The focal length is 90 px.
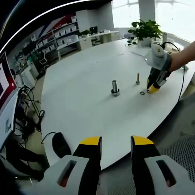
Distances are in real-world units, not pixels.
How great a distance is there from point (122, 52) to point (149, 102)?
0.582 meters

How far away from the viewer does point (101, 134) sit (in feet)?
0.860

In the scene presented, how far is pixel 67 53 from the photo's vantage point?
4.412 m

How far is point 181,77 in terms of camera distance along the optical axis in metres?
0.327

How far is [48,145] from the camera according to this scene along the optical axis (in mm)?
274

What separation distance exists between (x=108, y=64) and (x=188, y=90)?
1.798 feet

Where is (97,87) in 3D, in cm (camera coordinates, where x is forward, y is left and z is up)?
(42.1, -0.1, 4.9)

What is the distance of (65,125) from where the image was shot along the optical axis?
12.55 inches

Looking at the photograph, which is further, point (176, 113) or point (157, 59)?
point (176, 113)

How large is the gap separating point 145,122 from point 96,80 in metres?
0.326

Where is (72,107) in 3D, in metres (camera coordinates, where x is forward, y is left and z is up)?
(0.376, 0.114, -0.044)

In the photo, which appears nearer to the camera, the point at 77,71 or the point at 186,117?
the point at 186,117

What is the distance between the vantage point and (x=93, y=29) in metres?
2.873

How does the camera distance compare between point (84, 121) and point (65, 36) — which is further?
point (65, 36)

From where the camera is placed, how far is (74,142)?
0.265 m

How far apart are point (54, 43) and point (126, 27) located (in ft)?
12.848

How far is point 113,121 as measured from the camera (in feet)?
0.924
